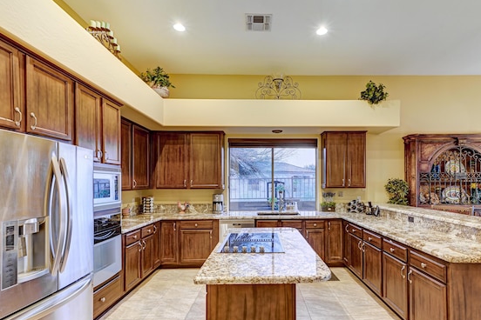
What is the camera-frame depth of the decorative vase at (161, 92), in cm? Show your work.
Opposite edges: (152, 89), (169, 90)
Physical size across the view ≈ 27.2 cm
Apparent size = √((169 − 152)² + (90 − 89)²) = 17 px
Focal length ≈ 260 px
Depth = focal length × physical size / apparent size = 260 × 27.2 / 17 = 416.0 cm
